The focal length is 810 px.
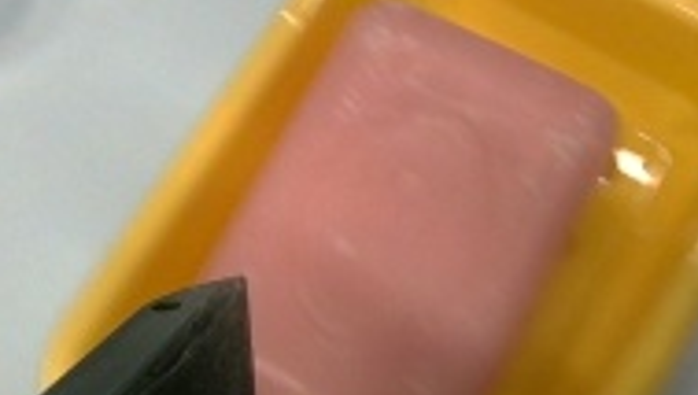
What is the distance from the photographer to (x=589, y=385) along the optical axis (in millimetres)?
142

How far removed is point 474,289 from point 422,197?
18 millimetres

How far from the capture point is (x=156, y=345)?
0.08 meters

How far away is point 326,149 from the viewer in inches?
5.56

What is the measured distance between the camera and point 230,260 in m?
0.14

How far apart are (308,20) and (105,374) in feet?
0.32

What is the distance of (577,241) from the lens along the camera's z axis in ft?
0.53

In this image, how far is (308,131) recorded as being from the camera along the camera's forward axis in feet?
0.47

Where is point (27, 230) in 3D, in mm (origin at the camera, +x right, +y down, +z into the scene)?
(-71, 8, 192)

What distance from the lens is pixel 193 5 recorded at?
0.20 m

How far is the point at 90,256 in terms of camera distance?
0.617 feet

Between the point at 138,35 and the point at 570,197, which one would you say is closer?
the point at 570,197

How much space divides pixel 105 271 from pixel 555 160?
3.18 inches

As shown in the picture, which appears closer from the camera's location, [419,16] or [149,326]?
[149,326]

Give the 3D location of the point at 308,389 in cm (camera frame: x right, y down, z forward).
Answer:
(-0.6, 3.1, 13.0)

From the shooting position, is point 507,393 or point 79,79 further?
point 79,79

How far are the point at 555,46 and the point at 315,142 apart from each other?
58 mm

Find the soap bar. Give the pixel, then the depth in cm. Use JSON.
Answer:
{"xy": [408, 323], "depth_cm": 13.0}
